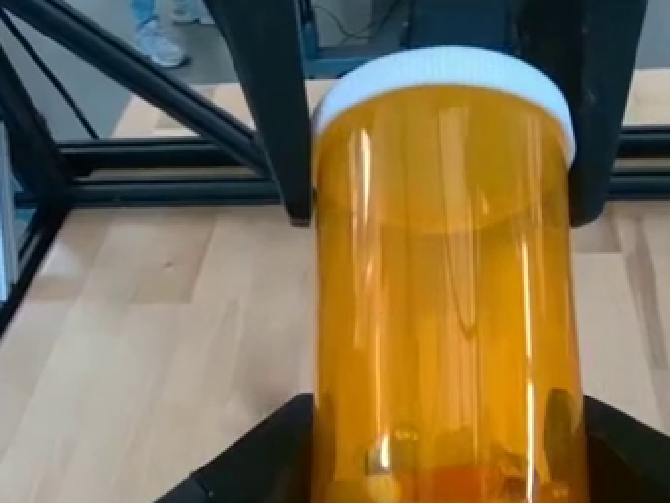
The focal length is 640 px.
Input: What 3D move, in the hand's own frame, puts the fingertips on the large orange bottle near (x=450, y=393), in mm?
Output: 3 to the left, 16 up, 21 back
